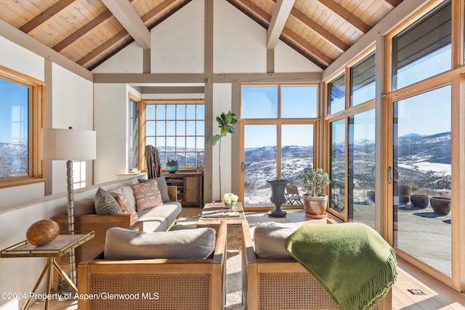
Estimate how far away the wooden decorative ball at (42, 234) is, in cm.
186.8
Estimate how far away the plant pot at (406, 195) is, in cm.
315.4
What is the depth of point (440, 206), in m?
2.617
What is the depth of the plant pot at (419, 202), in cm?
288.9
